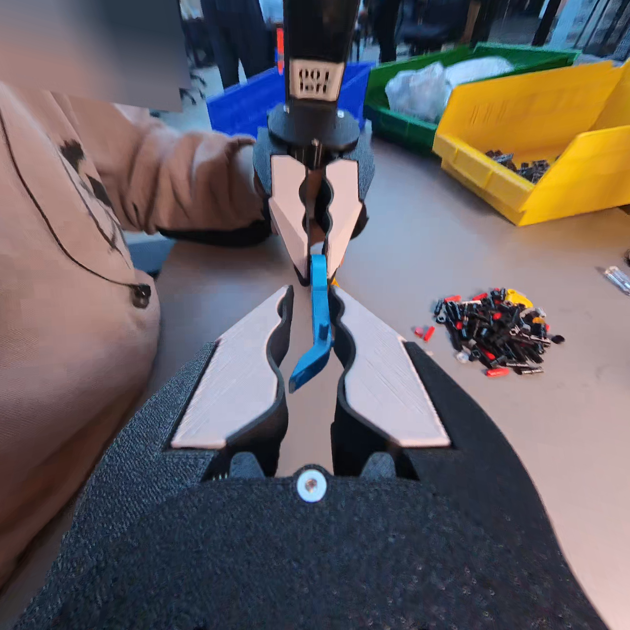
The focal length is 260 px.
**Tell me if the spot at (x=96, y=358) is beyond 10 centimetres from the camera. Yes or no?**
Yes

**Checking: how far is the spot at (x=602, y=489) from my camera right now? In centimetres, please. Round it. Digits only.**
16

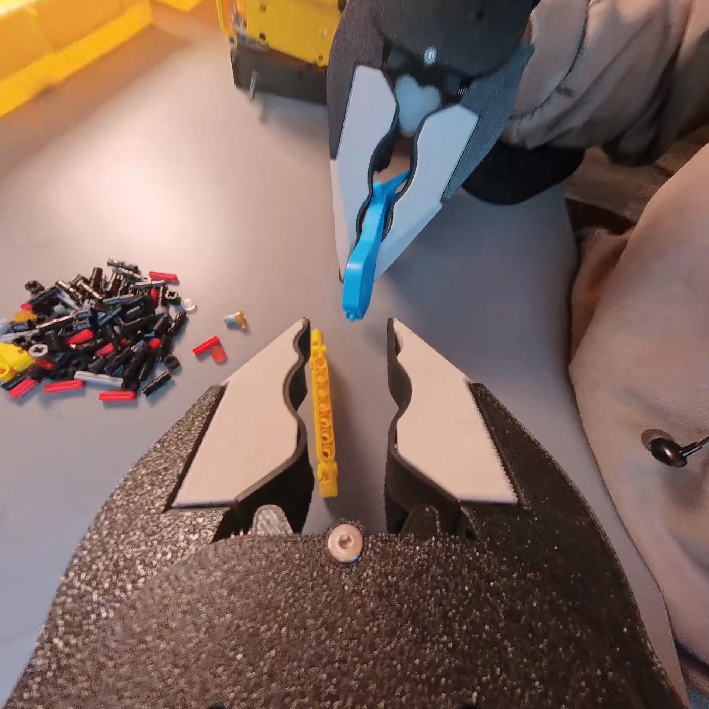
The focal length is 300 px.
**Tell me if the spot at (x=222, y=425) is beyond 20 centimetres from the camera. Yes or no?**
No

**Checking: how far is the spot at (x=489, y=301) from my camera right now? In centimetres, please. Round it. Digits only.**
24

